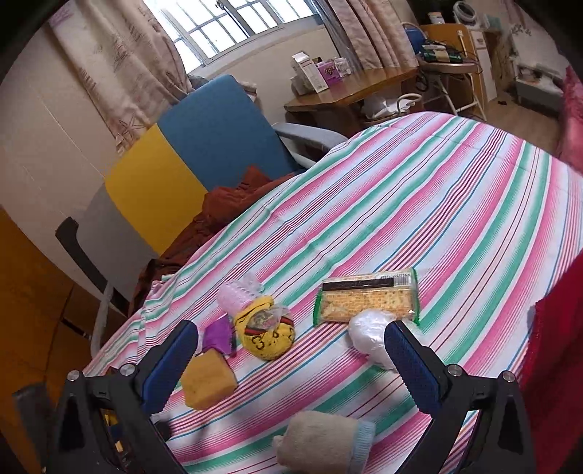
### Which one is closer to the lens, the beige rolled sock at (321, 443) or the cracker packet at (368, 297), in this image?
The beige rolled sock.

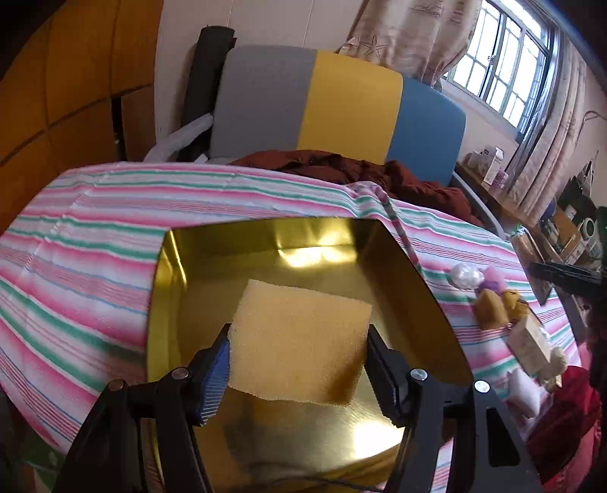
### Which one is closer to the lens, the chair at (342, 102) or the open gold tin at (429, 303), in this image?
The open gold tin.

